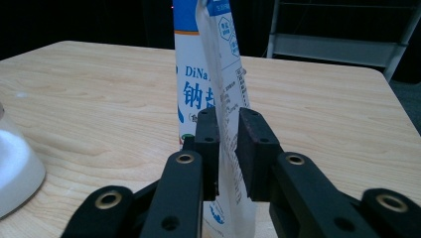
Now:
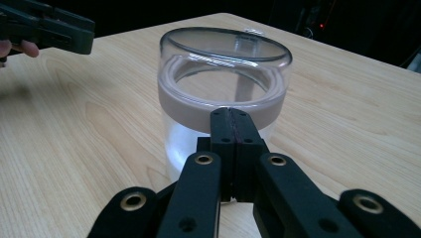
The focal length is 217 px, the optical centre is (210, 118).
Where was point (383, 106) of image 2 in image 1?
[159, 85]
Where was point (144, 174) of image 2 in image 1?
out of view
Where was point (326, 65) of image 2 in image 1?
[132, 65]
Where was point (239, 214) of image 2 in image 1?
out of view
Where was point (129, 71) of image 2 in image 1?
out of view
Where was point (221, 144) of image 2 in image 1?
on the gripper
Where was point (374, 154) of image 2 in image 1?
[125, 123]
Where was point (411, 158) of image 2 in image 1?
[152, 117]
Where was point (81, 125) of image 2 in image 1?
out of view
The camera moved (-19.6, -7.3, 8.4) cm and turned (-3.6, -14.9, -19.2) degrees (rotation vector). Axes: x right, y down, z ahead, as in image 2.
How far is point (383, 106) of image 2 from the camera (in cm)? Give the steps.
Same point in image 1: (159, 85)
Lens distortion: small
Without the rotation = (159, 85) rotated by (3.6, 14.9, 19.2) degrees = (231, 66)
Shift in x = 231 - 383 = -152 px
Pixels from centre = 231 - 210 = 21 px
Depth = (focal length × move right - pixels from centre × move ahead) / shift = (217 × (-19.6) - 21 × 8.4) / (-152) = (-4253.2 - 176.4) / (-152) = -4429.6 / (-152) = 29.1 cm
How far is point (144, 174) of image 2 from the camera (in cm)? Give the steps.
Same point in image 1: out of view, so can't triangulate
Depth by eye ≈ 18.1 cm
